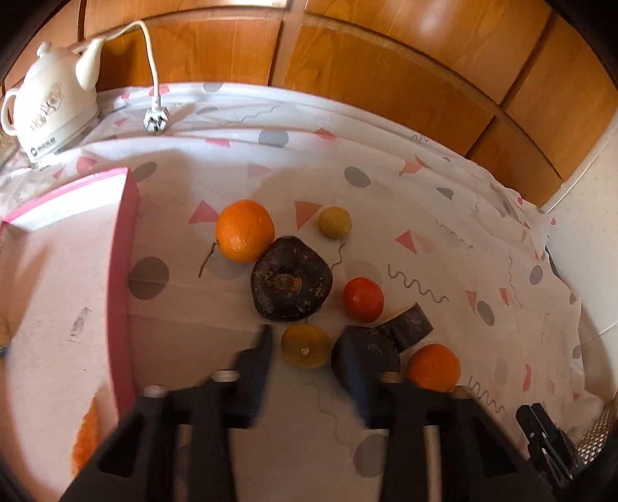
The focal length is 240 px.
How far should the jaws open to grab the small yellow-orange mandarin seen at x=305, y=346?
About 2.8 cm
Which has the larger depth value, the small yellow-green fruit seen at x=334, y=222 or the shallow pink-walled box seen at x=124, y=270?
The small yellow-green fruit
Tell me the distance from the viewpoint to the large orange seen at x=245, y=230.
About 13.4 cm
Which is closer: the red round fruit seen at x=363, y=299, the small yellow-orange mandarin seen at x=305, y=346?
The small yellow-orange mandarin
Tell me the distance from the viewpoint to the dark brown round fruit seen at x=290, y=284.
About 13.4 cm
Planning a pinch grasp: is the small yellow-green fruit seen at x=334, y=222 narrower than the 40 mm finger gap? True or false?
True
